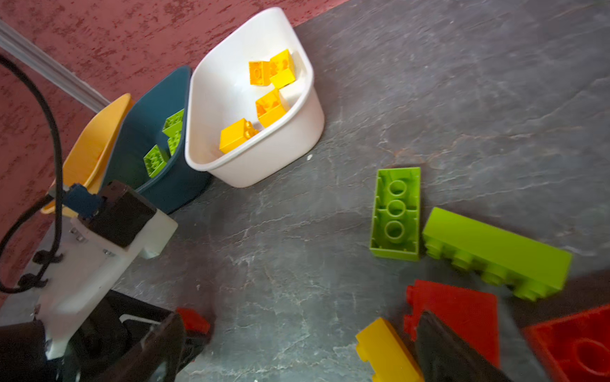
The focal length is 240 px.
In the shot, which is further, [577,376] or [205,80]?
[205,80]

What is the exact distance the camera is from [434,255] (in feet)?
0.536

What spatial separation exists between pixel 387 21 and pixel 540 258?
305mm

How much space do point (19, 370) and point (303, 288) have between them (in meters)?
0.170

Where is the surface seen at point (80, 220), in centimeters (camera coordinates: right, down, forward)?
(-14.1, 1.8, 14.4)

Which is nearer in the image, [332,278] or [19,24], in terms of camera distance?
[332,278]

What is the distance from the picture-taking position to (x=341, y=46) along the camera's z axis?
13.29 inches

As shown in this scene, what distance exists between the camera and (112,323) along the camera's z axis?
151 millimetres

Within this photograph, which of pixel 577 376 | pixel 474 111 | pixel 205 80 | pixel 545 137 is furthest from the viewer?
pixel 205 80

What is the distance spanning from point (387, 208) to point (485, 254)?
0.063m

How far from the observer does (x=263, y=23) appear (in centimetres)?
35.4

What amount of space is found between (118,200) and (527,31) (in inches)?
13.92

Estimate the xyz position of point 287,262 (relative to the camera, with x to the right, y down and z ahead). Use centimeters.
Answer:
(-1.6, 6.3, 22.2)

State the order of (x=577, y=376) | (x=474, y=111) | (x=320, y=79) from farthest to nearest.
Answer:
(x=320, y=79)
(x=474, y=111)
(x=577, y=376)

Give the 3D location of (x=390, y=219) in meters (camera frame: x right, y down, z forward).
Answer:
(0.065, 0.021, 0.185)

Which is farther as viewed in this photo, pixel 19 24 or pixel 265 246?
pixel 19 24

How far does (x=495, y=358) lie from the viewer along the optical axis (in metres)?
0.117

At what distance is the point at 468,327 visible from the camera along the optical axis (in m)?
0.125

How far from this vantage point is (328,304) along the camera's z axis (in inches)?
7.49

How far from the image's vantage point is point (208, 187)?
328 millimetres

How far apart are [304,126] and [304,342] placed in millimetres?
178

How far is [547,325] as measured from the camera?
0.120 meters

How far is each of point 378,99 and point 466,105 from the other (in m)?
0.081
